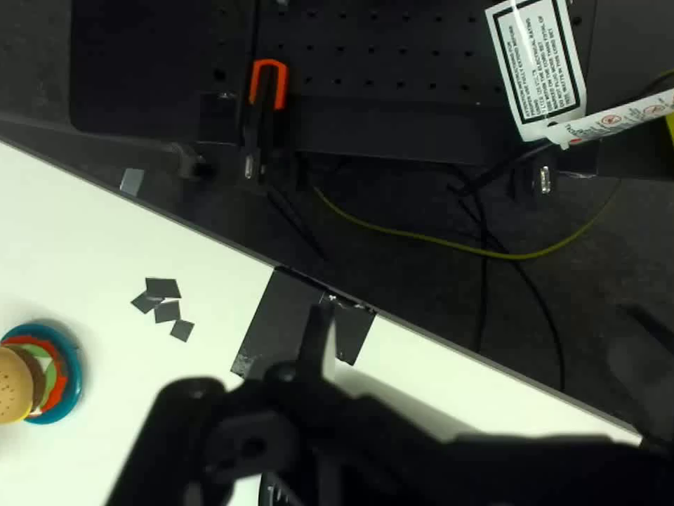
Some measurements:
How far does the spot at pixel (296, 59) lie from the point of view of this shot, in centimetres? Reply in plain English.
Along the camera's viewing axis, the spot at pixel (296, 59) is 44 centimeters out.
What depth does the camera see the spot at pixel (15, 63) at, in centimetres? Reply in plain English.
The camera sees the spot at pixel (15, 63) at a depth of 145 centimeters.
Depth of the spot at pixel (185, 161) from the viewer, in centimetres? Reply in plain English.
Looking through the camera, the spot at pixel (185, 161) is about 130 centimeters away.
Find the distance between the spot at pixel (557, 353) and the camera. Report lengths in centimetres. Reply in plain English.
From the viewpoint of this photo, the spot at pixel (557, 353) is 127 centimeters away.
Work out how far the spot at pixel (609, 270) is from the camera's viewpoint. Report lengths in centimetres. Reply in plain English.
In camera coordinates, the spot at pixel (609, 270) has a depth of 123 centimeters.
How much distance separates the camera from the spot at pixel (584, 201), in centimetres? Reply in plain English.
The depth of the spot at pixel (584, 201) is 121 centimeters.
How far away from the viewer does the spot at pixel (605, 300) sit, in centimetres? Reply in plain English.
From the lens, the spot at pixel (605, 300) is about 123 centimeters away.
